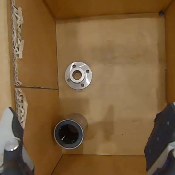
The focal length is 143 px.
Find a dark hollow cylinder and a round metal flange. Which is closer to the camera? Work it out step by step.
Dark hollow cylinder: pixel (69, 134), depth ≈ 25.8 cm
Round metal flange: pixel (77, 75), depth ≈ 29.3 cm
Depths: 25.8 < 29.3
Closer to the camera: dark hollow cylinder
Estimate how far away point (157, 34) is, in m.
0.269
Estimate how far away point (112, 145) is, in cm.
29.7
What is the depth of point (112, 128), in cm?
29.5
